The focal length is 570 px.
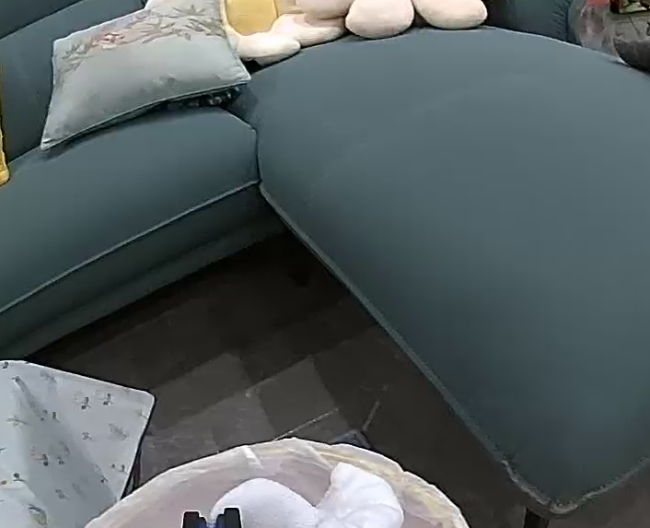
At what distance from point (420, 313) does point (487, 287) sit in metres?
0.086

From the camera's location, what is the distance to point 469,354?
512 mm

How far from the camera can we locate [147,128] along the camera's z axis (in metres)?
1.016

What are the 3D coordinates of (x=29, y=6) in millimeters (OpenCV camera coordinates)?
(-712, -717, 1246)

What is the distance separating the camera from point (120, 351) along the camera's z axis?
1.156 meters

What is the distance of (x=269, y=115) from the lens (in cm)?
98.1

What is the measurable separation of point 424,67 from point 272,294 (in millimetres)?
566

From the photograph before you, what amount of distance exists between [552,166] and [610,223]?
0.114 m

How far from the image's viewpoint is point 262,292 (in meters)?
1.222

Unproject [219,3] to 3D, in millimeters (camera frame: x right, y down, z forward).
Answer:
(-215, -627, 1242)

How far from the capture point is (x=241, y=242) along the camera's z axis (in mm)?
1054

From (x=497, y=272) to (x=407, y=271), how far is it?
10.6 centimetres

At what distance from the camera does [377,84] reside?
3.026 feet

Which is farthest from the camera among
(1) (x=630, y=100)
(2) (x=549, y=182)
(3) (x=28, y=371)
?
(1) (x=630, y=100)

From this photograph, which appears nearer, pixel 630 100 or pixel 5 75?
pixel 630 100

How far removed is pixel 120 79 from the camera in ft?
3.364

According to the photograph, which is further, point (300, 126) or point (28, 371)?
point (300, 126)

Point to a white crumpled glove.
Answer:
(328,522)
